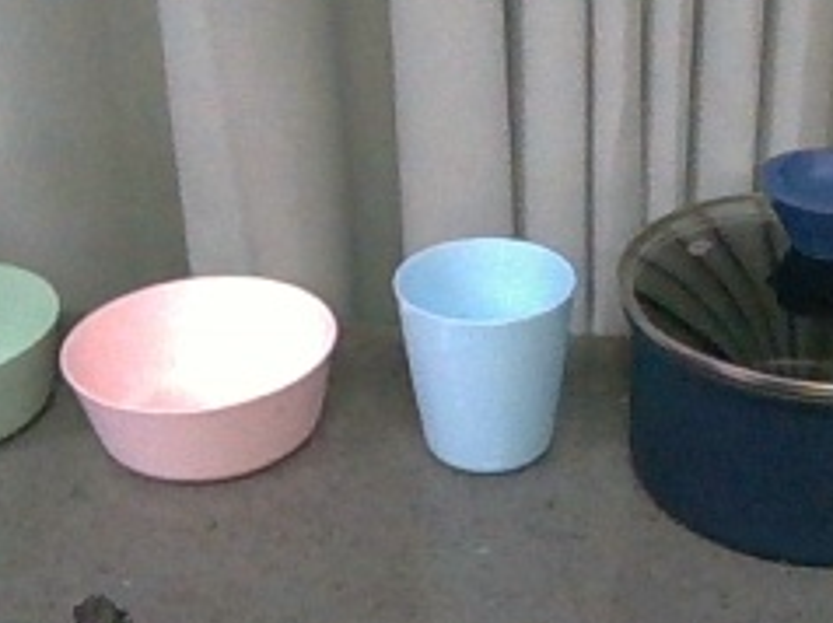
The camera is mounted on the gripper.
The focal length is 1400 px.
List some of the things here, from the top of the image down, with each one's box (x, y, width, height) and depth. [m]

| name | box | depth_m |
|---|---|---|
| light blue cup | [392, 238, 186, 234] | 0.633 |
| pink bowl | [60, 276, 280, 204] | 0.655 |

